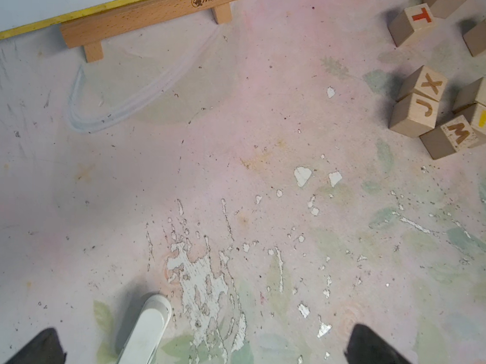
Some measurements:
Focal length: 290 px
**Question:** If the gripper heads right from where it is now, is it moving away from the wooden stand near x=87, y=30? Reply YES or NO.
**Answer:** YES

**Question:** gripper needs to back off from the wooden stand near x=87, y=30 — up or down in the frame?
**Answer:** down

**Question:** If the gripper travels 0.5m the way it's pointing, do its fingertips stop short of the point level with the wooden stand near x=87, y=30? Reply YES or NO.
**Answer:** NO

